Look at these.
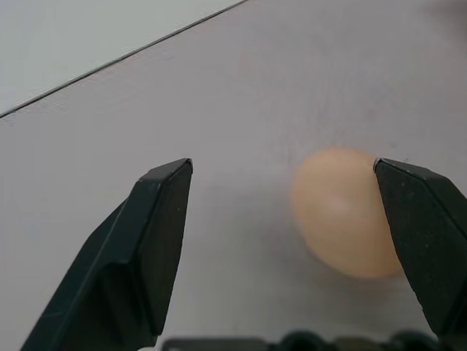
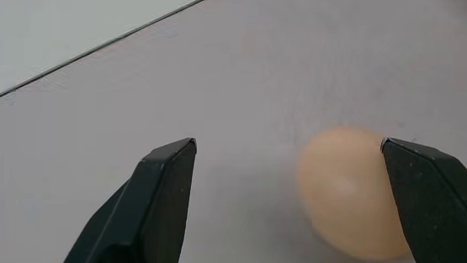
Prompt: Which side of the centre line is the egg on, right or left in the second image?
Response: right

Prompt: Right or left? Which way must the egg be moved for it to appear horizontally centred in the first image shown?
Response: left

